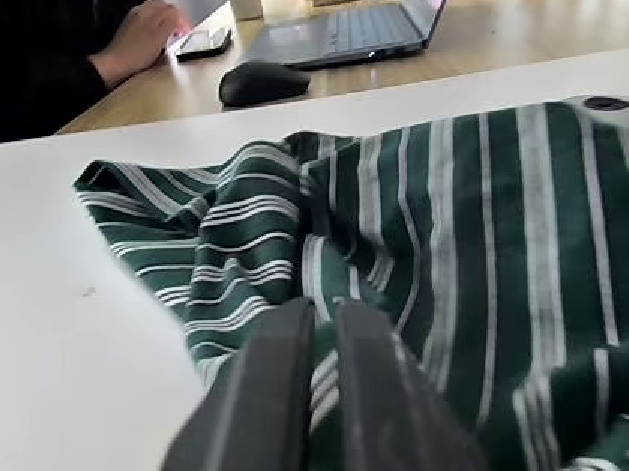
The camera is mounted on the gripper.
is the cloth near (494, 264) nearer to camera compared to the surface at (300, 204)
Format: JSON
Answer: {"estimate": true}
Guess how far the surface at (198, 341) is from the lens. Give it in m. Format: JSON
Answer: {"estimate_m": 0.174}
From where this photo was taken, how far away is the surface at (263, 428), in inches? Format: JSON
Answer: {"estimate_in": 2.4}
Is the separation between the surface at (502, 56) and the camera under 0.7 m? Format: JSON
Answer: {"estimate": true}
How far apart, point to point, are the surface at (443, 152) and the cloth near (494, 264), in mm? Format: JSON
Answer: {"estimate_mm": 68}
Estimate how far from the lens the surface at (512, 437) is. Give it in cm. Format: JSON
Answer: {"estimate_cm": 11.9}
